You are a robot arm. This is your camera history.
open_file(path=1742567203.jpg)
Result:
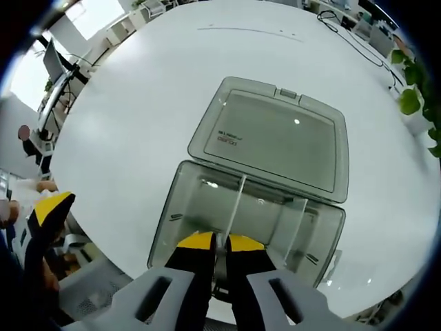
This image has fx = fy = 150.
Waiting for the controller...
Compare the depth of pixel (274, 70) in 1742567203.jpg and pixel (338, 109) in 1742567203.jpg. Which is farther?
Of the two, pixel (274, 70) in 1742567203.jpg and pixel (338, 109) in 1742567203.jpg, the farther is pixel (274, 70) in 1742567203.jpg.
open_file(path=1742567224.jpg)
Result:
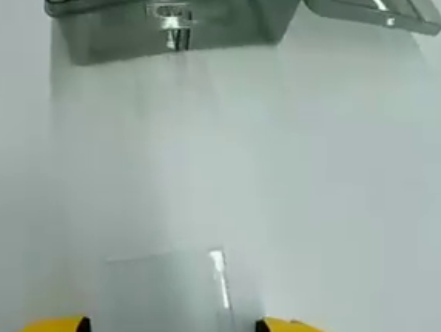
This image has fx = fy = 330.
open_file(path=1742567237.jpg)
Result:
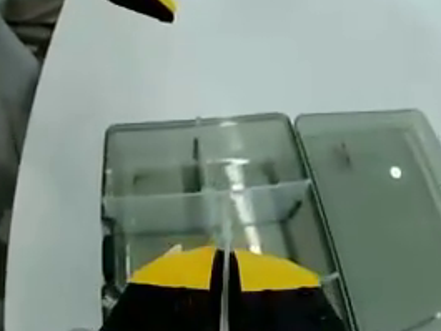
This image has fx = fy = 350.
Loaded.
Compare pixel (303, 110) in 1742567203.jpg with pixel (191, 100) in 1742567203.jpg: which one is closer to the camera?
Of the two, pixel (303, 110) in 1742567203.jpg and pixel (191, 100) in 1742567203.jpg, the one nearest the camera is pixel (303, 110) in 1742567203.jpg.
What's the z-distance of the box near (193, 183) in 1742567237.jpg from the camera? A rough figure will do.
The camera is separated from the box near (193, 183) in 1742567237.jpg by 24 cm.
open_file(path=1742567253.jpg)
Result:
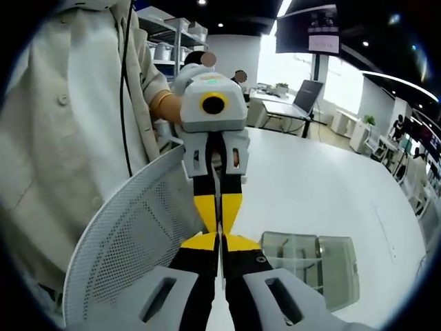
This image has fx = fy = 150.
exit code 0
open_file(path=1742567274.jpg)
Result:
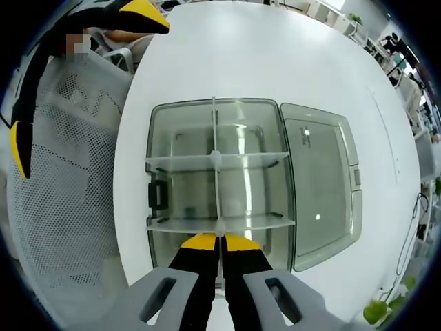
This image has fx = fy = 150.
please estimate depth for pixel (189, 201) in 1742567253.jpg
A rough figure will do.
The estimated depth of pixel (189, 201) in 1742567253.jpg from the camera is 26 cm.
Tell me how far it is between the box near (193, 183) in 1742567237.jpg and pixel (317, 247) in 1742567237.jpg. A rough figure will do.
The box near (193, 183) in 1742567237.jpg and pixel (317, 247) in 1742567237.jpg are 9 cm apart.
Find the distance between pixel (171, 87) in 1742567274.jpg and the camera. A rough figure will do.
From where the picture was taken, pixel (171, 87) in 1742567274.jpg is about 17 cm away.
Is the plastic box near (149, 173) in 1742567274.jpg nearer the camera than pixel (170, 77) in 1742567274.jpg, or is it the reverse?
Of the plastic box near (149, 173) in 1742567274.jpg and pixel (170, 77) in 1742567274.jpg, the shallower in depth is the plastic box near (149, 173) in 1742567274.jpg.
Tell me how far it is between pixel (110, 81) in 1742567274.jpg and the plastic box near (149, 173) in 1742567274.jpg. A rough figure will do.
From pixel (110, 81) in 1742567274.jpg to the plastic box near (149, 173) in 1742567274.jpg it is 19 cm.
